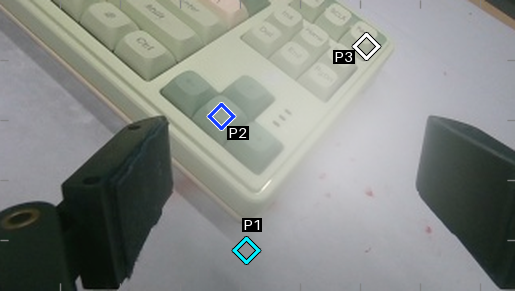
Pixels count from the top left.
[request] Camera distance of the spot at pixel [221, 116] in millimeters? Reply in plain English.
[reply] Approximately 147 millimetres.
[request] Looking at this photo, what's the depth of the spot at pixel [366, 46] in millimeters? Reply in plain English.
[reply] I'd estimate 196 millimetres.
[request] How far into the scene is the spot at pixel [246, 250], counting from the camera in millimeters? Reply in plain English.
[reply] It's about 151 millimetres away.
